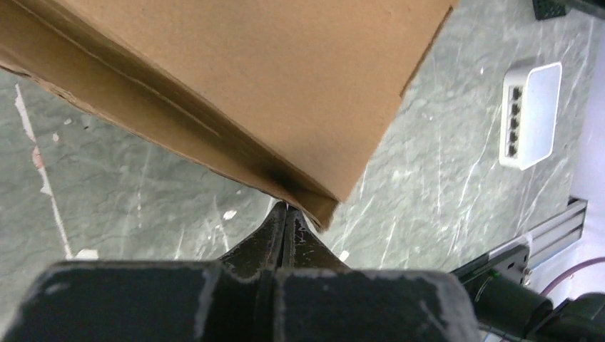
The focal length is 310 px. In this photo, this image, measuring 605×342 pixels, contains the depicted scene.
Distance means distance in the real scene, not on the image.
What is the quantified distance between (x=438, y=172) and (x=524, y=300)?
0.560 feet

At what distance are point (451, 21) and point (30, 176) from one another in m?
0.304

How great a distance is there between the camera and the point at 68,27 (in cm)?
10.3

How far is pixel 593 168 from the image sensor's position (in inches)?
18.86

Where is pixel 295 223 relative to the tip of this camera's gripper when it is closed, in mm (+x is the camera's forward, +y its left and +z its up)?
(-36, -4, -1)

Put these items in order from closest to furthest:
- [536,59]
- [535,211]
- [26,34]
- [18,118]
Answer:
[26,34], [18,118], [536,59], [535,211]

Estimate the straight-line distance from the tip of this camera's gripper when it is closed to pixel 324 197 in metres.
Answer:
0.023

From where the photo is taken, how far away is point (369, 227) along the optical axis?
0.259m

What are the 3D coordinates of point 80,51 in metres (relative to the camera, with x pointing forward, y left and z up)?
(0.112, 0.082, 0.045)

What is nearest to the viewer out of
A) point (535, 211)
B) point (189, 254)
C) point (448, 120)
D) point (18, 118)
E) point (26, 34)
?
point (26, 34)

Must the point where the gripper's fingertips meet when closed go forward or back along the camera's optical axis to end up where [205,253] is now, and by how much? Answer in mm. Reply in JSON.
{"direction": "forward", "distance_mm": 43}

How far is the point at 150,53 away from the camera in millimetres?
102

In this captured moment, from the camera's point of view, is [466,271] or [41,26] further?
[466,271]

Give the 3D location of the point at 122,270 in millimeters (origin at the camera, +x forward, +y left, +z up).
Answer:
(34, 20, -11)

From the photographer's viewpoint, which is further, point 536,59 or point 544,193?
point 544,193

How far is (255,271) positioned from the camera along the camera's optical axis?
0.233ft

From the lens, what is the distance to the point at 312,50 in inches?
5.09

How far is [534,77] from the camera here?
300 mm

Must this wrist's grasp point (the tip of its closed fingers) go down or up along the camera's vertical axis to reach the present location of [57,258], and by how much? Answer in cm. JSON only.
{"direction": "down", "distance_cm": 2.6}

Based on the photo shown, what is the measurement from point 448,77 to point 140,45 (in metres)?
0.250

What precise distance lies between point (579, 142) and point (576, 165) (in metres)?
0.035

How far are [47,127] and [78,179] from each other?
27 mm

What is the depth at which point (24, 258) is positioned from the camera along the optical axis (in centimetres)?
14.7

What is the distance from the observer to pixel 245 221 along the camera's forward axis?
0.201 meters

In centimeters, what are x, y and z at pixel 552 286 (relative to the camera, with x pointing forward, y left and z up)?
(48.6, -40.1, -18.1)

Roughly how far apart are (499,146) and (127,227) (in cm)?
35.7

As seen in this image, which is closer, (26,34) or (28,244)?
(26,34)
